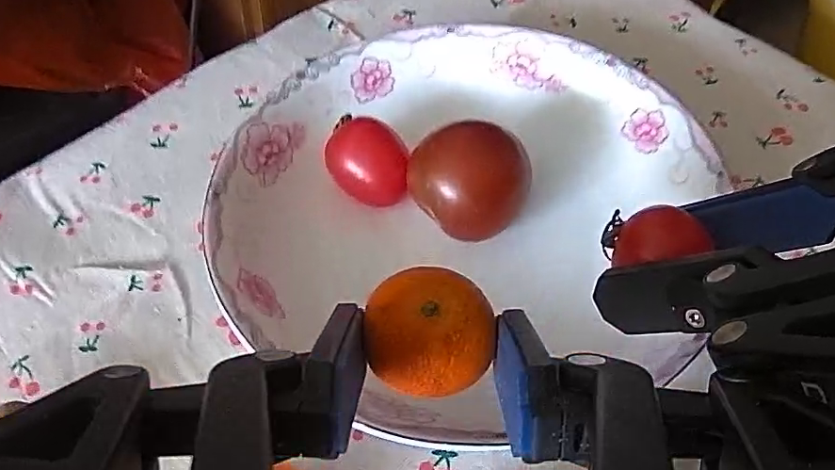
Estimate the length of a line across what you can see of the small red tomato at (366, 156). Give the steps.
True size ~ 3.0 cm
Edges: (364, 205), (368, 116)
Size in pixels = sqrt((368 - 364)**2 + (205 - 116)**2) = 89 px
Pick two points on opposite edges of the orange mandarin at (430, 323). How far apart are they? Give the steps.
True size ~ 2.8 cm
Edges: (430, 267), (430, 398)
Size in pixels = 398 - 267 = 131 px
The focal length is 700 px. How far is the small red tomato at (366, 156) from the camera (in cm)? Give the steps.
Depth = focal length * true size / size in pixels = 700 * 3.0 / 89 = 23.6 cm
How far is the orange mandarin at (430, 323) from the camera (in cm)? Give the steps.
Depth = focal length * true size / size in pixels = 700 * 2.8 / 131 = 15.0 cm
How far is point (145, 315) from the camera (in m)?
0.221
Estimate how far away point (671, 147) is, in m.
0.244
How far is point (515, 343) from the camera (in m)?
0.128
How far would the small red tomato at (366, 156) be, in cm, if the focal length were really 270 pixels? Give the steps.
Depth = focal length * true size / size in pixels = 270 * 3.0 / 89 = 9.1 cm
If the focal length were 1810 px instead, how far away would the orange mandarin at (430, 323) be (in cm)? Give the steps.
Depth = focal length * true size / size in pixels = 1810 * 2.8 / 131 = 38.7 cm
